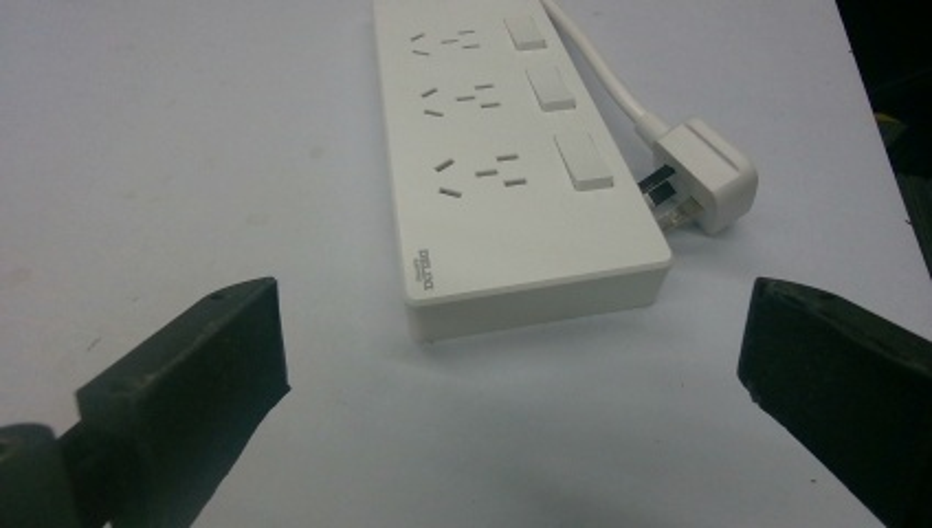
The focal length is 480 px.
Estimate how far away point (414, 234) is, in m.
0.157
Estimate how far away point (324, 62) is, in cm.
25.9
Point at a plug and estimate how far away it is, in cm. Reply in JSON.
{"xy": [702, 174], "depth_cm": 16.2}
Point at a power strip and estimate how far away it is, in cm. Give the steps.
Pixel: (506, 166)
Opposite edges: (391, 171), (611, 138)
Size in the image = sqrt((611 - 391)^2 + (171 - 138)^2) = 222 px
Actual size ≈ 8.3 cm
Distance from the camera = focal length * actual size / size in the image = 480 * 8.3 / 222 = 17.9 cm
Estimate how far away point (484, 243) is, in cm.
15.4
